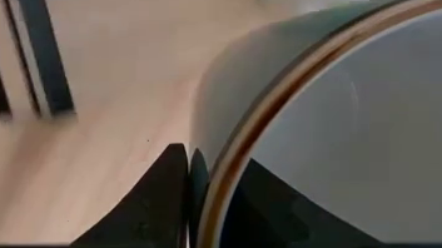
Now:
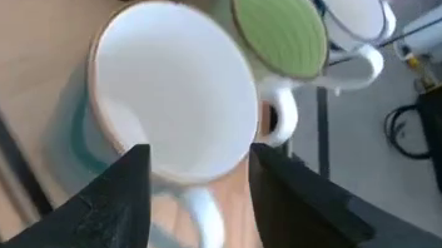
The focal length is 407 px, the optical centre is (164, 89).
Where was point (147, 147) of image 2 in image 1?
on the gripper
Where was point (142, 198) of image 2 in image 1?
on the gripper
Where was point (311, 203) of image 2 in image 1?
on the gripper
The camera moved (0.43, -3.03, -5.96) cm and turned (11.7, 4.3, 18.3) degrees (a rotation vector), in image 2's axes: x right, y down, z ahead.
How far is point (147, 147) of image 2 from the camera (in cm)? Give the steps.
Same point in image 1: it moves with the camera, so can't triangulate
Depth by eye ≈ 10.4 cm
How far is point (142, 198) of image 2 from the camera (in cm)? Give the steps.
Same point in image 1: it moves with the camera, so can't triangulate
Depth by eye ≈ 8.3 cm
